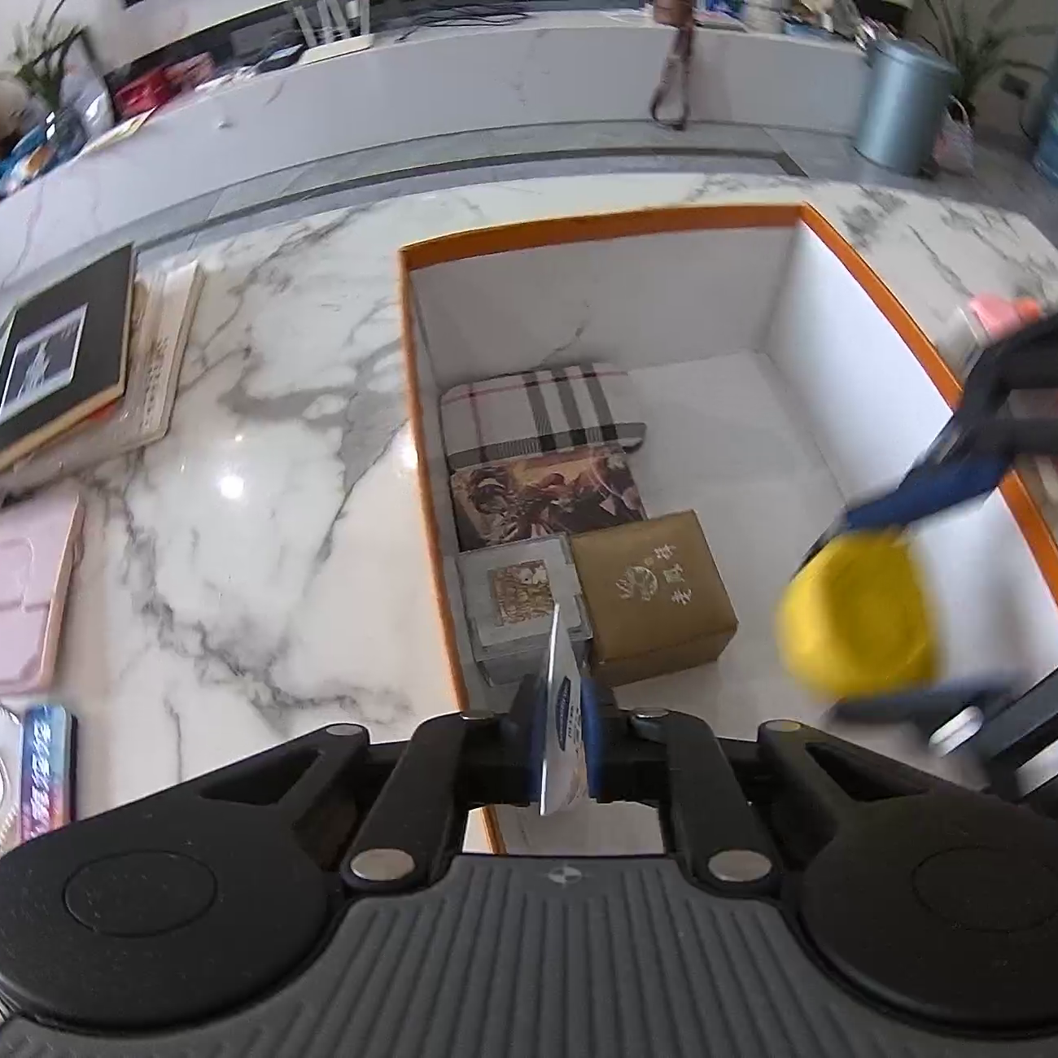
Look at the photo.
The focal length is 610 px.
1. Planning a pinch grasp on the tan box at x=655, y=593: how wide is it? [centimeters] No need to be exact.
6 centimeters, roughly.
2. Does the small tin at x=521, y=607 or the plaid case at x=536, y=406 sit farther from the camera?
The plaid case is further away.
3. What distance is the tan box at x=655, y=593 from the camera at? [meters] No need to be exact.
Its depth is about 0.24 meters.
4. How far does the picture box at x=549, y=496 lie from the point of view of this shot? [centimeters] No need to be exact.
The picture box at x=549, y=496 sits about 28 centimeters away.
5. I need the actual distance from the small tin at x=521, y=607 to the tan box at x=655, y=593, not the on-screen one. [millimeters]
They're about 53 millimeters apart.
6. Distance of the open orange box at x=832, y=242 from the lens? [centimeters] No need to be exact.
Somewhere near 25 centimeters.
